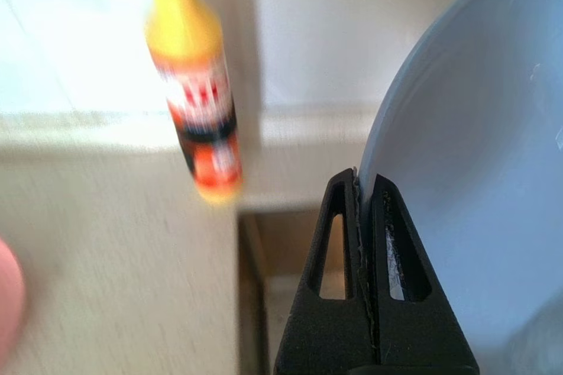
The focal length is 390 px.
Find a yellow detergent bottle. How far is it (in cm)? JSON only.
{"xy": [197, 94], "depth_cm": 32.2}
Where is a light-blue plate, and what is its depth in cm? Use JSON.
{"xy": [525, 178], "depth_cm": 18.2}
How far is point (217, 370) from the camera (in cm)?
32.8
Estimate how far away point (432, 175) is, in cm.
15.9
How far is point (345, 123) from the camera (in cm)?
46.9
